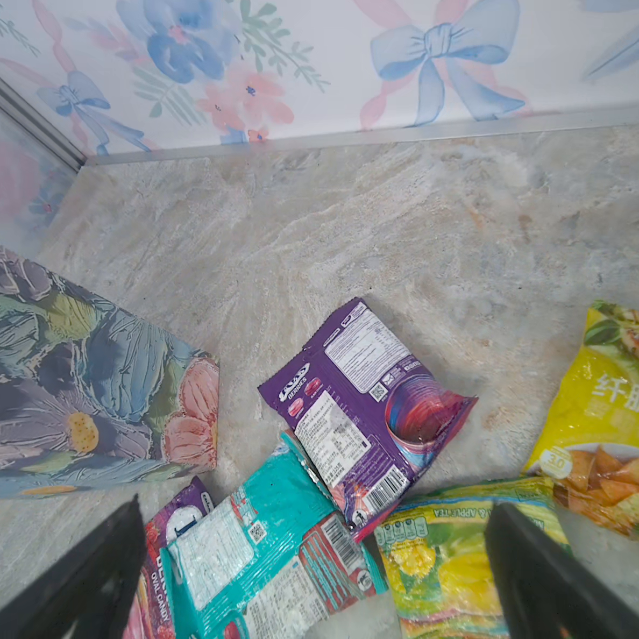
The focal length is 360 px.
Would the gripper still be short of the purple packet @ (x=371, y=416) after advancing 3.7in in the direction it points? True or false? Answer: True
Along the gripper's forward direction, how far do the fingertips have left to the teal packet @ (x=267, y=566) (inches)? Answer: 4.1in or so.
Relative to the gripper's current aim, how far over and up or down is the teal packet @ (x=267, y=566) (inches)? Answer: The offset is 1.4in left and 7.6in down.
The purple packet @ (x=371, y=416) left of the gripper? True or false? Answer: False
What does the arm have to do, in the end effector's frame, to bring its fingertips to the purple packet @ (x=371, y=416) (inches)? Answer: Move 1.8in right, 4.3in down and 6.5in forward.
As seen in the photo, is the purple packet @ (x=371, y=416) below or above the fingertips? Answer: The purple packet @ (x=371, y=416) appears above the fingertips in the photo.
